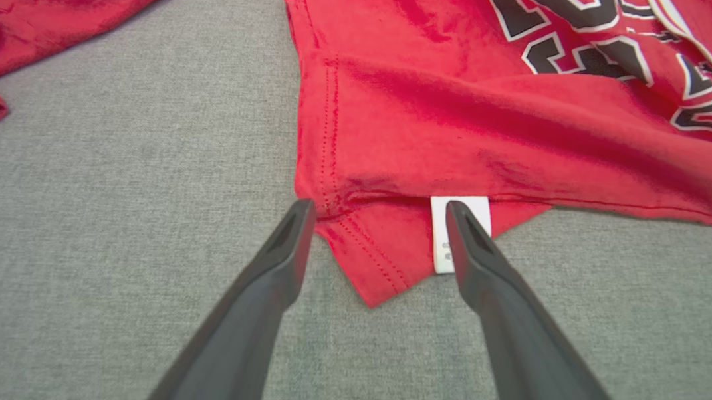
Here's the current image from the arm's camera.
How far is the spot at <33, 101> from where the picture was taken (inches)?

7.0

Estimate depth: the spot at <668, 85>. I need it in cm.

16.2

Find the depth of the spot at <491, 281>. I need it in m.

0.075

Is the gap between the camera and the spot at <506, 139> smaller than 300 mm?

yes

